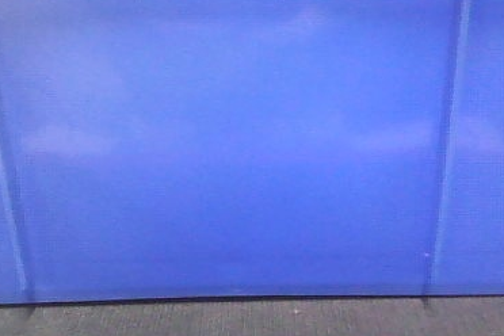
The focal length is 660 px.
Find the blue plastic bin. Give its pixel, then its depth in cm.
(99, 103), 28.3 cm
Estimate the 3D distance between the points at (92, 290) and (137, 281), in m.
0.023
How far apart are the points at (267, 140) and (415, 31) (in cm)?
7.6
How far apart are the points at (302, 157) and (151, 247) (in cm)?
8.5
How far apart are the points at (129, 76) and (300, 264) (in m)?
0.119
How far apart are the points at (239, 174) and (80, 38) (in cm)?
8.8
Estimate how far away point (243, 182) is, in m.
0.298
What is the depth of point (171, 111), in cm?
28.3
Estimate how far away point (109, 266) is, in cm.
31.9
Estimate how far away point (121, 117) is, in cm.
28.5
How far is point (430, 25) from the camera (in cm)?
27.2
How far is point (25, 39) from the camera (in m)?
0.274
